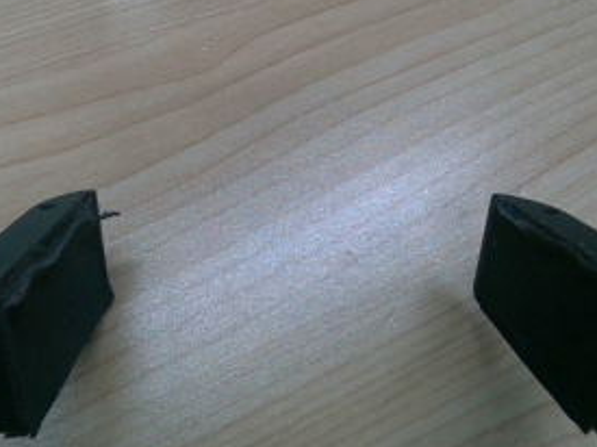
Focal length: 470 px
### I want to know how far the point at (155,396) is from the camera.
93 millimeters.

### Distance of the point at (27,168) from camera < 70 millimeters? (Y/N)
N.

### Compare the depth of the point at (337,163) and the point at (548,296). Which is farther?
The point at (337,163).

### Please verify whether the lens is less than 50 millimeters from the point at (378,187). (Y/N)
N.

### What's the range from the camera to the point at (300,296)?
106 millimeters.

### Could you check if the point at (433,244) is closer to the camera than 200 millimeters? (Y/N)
Y.

